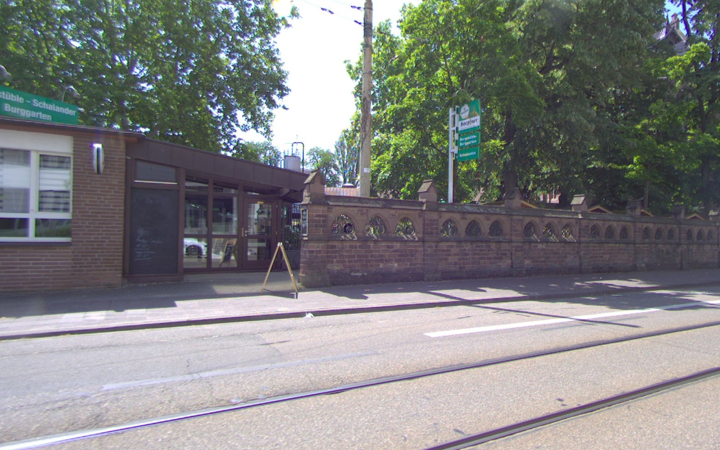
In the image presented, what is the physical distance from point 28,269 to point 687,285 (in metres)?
17.8

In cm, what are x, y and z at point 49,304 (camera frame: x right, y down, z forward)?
(-539, 133, 796)

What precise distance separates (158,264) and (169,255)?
32cm

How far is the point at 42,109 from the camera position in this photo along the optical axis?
1061 cm

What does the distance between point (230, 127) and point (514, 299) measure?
21396mm

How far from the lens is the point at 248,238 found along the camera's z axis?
14.1 metres

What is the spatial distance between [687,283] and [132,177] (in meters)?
17.5

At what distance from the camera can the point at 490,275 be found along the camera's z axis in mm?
13383

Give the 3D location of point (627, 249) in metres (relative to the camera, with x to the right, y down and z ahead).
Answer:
(11.02, 0.96, 17.21)

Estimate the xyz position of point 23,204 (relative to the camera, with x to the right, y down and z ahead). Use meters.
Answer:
(-7.17, -0.42, 9.82)

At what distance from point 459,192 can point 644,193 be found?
17246 mm

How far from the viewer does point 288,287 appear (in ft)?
33.6

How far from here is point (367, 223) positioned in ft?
39.4

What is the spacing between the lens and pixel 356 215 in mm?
11667

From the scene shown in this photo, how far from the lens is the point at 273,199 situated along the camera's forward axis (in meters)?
13.3

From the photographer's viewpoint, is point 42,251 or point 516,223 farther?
point 516,223

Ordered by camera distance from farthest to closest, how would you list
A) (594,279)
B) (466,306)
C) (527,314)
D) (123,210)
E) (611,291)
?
1. (594,279)
2. (611,291)
3. (123,210)
4. (466,306)
5. (527,314)

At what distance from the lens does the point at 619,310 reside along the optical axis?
8.48 metres

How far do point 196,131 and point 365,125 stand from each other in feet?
55.8

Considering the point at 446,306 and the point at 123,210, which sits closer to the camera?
the point at 446,306

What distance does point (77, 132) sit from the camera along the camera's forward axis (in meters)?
9.83

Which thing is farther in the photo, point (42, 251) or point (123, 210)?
point (123, 210)

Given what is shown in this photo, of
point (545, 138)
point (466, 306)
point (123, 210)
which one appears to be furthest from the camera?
point (545, 138)
